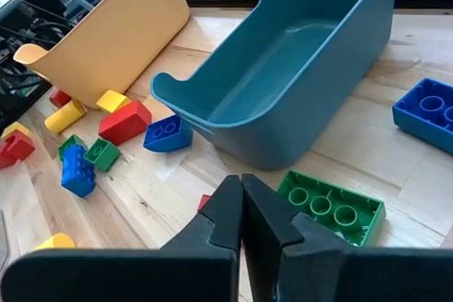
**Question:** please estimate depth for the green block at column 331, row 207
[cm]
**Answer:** about 18.7 cm

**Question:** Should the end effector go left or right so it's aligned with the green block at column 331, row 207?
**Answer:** right

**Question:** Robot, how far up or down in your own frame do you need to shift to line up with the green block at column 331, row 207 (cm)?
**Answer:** down 5.1 cm

